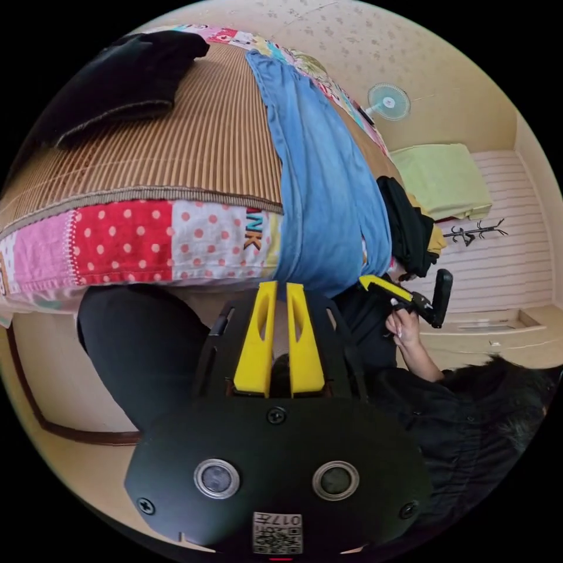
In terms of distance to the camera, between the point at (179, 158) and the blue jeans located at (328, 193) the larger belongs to the blue jeans located at (328, 193).
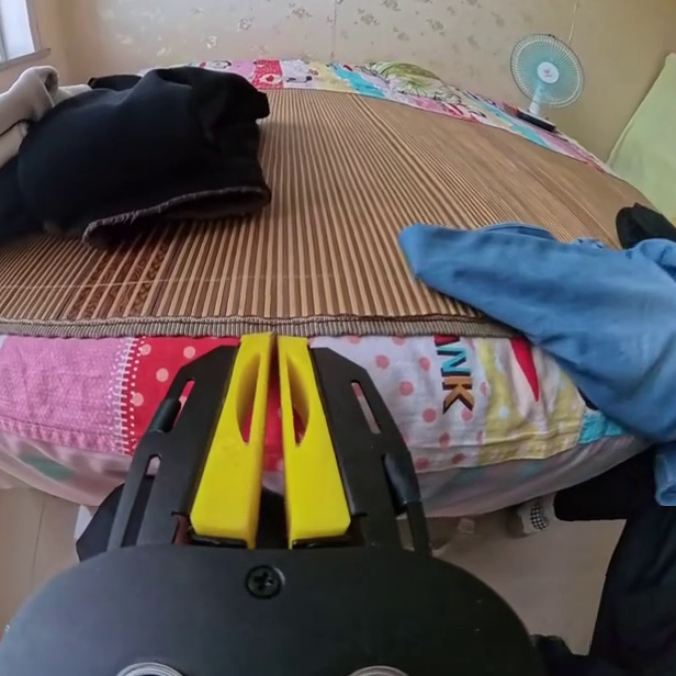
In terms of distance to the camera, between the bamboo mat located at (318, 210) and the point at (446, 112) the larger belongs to the point at (446, 112).
